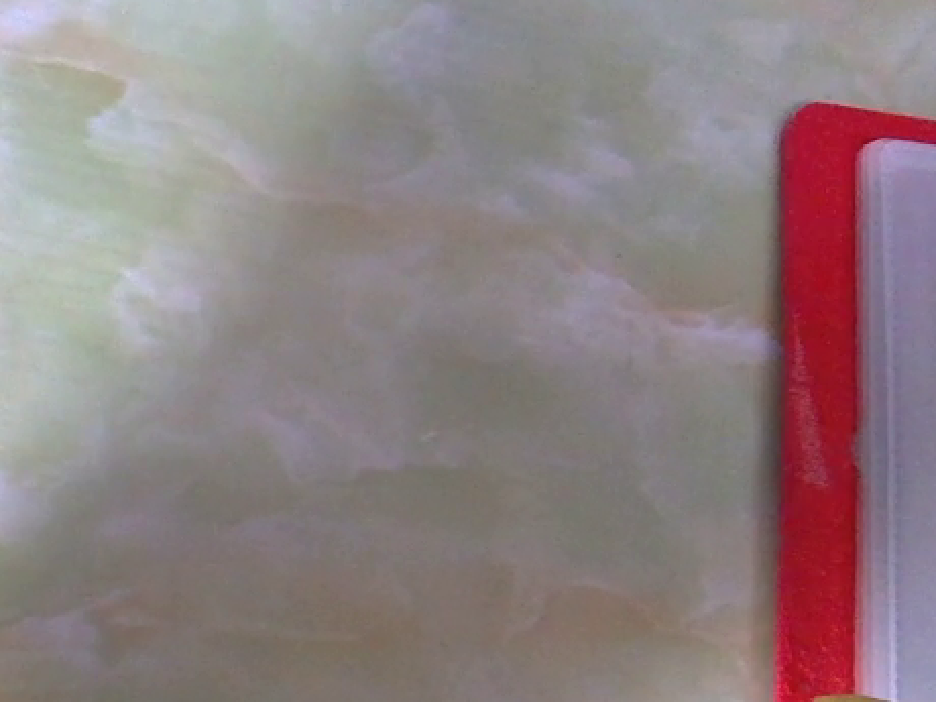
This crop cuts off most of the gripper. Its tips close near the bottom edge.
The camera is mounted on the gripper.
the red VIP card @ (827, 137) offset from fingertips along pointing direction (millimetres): 63
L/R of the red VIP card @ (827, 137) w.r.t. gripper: right
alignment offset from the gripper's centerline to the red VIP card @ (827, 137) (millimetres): 65 to the right / 53 up
